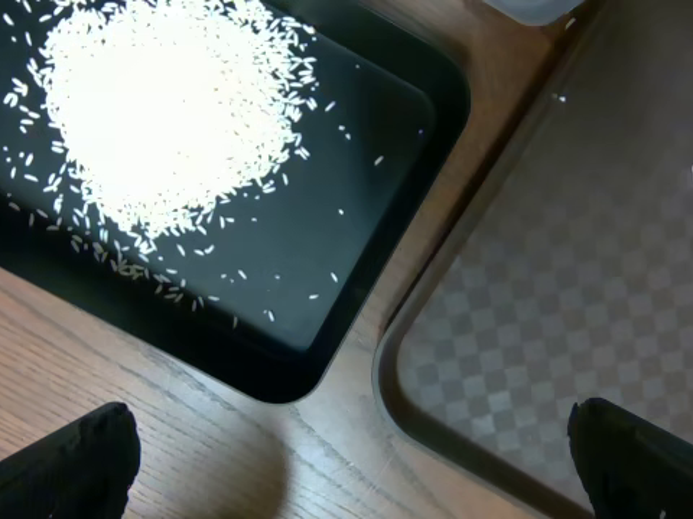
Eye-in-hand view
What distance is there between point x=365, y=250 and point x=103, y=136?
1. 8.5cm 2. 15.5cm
2
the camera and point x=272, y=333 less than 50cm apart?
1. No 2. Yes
2
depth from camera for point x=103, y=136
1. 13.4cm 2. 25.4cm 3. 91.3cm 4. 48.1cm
2
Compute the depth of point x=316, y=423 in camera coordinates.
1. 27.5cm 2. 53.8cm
1
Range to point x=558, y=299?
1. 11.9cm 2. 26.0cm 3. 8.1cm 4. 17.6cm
2
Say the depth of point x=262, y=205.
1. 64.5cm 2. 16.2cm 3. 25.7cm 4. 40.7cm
3
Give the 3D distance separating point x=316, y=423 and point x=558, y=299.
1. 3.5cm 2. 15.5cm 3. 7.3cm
2
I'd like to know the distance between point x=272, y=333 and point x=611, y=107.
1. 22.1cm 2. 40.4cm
1
